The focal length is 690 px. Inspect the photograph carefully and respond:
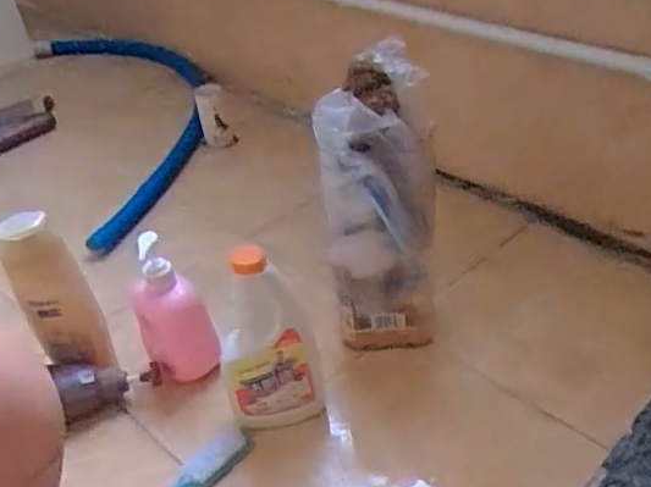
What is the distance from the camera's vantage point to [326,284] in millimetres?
917

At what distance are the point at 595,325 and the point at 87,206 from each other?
94.9 centimetres

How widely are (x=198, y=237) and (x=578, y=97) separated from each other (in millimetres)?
571

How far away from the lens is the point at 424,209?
695 mm

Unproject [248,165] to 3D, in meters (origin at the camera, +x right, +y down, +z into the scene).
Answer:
(-0.128, -0.133, 1.206)

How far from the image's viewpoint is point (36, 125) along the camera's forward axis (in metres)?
1.336

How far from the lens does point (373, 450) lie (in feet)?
2.297

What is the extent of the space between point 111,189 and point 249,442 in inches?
30.09

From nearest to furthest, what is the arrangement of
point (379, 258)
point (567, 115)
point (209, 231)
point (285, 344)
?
point (285, 344)
point (379, 258)
point (567, 115)
point (209, 231)

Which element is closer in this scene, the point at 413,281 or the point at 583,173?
the point at 413,281

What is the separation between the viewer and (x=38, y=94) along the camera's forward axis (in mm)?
1326

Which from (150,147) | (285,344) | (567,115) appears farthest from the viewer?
(150,147)

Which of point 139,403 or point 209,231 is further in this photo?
point 209,231

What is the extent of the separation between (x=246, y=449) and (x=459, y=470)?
0.220m

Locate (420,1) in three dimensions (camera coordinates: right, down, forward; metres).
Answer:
(0.137, -0.341, 0.980)

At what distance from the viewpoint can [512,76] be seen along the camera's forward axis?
94.3 cm

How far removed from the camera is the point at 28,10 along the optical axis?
6.791ft

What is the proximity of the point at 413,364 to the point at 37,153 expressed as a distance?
0.890 meters

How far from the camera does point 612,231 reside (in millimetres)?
926

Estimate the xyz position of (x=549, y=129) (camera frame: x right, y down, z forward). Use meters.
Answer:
(0.320, -0.162, 0.962)

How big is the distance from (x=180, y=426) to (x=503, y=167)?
59.2 cm

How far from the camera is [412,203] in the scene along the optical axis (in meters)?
0.691

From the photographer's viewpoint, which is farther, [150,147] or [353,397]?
[150,147]
